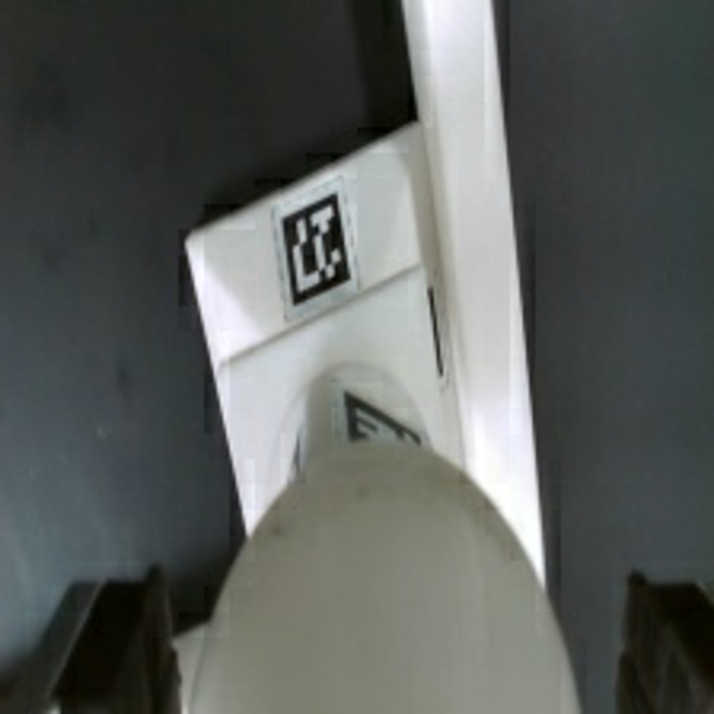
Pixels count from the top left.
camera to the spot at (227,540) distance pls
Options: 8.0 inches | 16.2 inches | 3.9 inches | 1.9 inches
8.0 inches
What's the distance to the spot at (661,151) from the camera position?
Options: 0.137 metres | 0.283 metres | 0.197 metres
0.197 metres
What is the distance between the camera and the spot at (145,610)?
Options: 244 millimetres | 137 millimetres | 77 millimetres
77 millimetres
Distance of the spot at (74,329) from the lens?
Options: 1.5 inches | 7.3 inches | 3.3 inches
7.3 inches
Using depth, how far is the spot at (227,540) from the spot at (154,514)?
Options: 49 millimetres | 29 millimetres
29 millimetres
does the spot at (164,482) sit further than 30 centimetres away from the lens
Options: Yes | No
No
